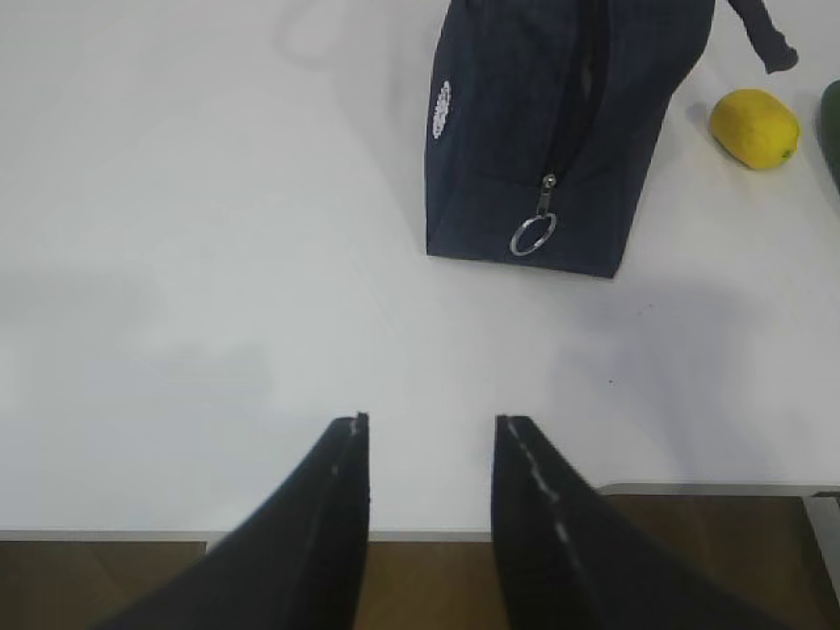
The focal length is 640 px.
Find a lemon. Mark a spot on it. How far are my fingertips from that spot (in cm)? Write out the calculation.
Where the fingertips would meet: pixel (434, 484), depth ~ 12.0 cm
Lemon: pixel (754, 125), depth ~ 39.1 cm
Ahead = object depth - fingertip depth = 39.1 - 12.0 = 27.1 cm
Right of the fingertips ~ 19.8 cm
Down from the fingertips ~ -13.6 cm
Distance = sqrt(ahead**2 + right**2 + down**2) = sqrt(27.1**2 + 19.8**2 + (-13.6)**2) = 36.2 cm
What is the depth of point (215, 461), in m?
0.279
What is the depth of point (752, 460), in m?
0.299
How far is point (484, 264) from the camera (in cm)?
34.4
